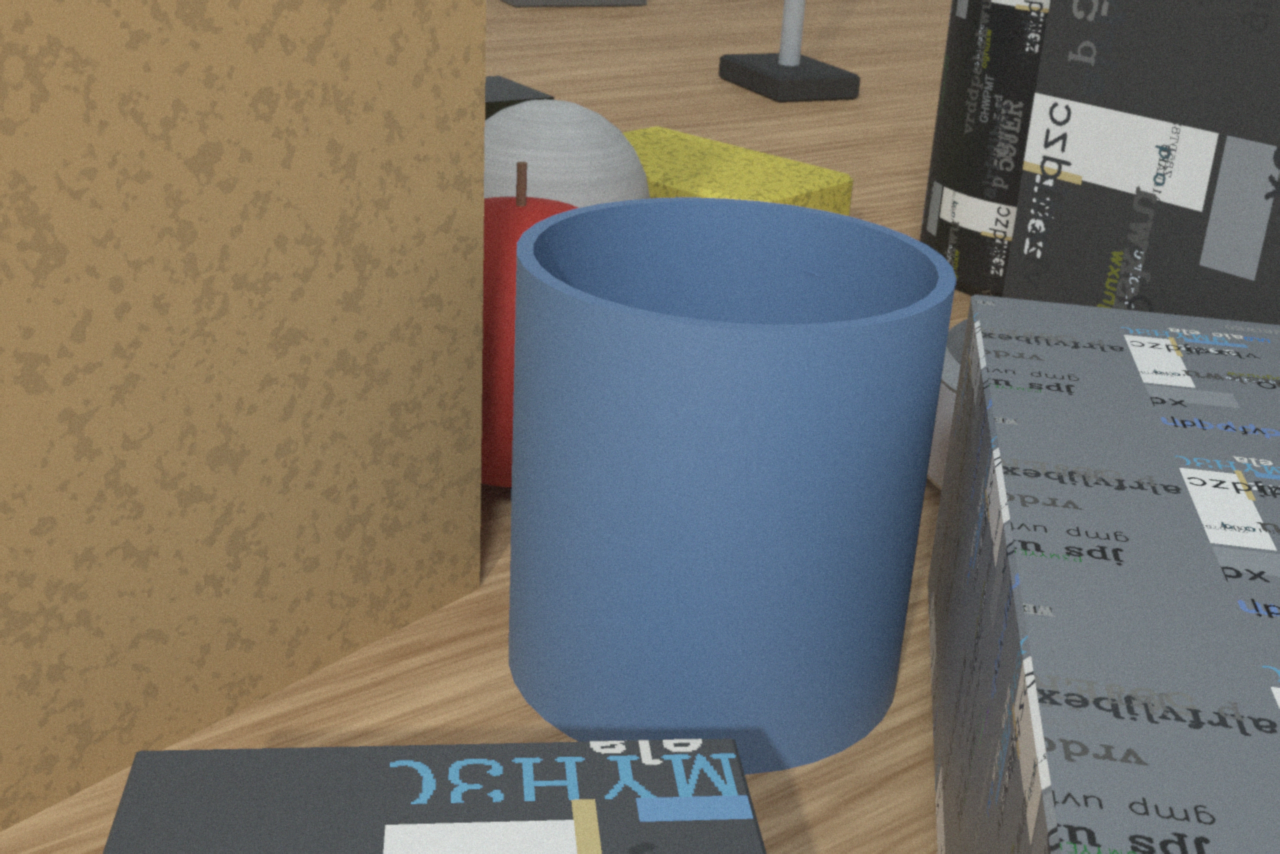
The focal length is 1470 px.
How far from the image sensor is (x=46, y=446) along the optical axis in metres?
0.226

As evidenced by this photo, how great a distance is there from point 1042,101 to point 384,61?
246 mm

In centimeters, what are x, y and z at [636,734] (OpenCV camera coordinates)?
(-0.1, 5.5, 26.4)

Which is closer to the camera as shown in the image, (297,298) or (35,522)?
(35,522)

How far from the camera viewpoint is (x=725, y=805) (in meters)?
0.214

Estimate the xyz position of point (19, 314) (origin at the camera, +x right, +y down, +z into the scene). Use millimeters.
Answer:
(-91, -16, 216)

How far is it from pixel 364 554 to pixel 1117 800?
172mm

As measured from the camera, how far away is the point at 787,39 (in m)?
0.850

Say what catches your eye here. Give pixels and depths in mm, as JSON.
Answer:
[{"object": "mug", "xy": [719, 470], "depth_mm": 240}]

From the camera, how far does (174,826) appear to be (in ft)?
0.666

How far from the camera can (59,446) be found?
22.8 centimetres

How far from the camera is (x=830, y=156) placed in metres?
0.715

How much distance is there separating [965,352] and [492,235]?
109 mm

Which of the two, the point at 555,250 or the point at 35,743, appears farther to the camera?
the point at 555,250

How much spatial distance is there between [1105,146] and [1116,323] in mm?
151

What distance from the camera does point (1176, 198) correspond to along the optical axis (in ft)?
1.348

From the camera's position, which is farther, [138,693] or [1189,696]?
[138,693]

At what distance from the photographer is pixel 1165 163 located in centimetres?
41.1
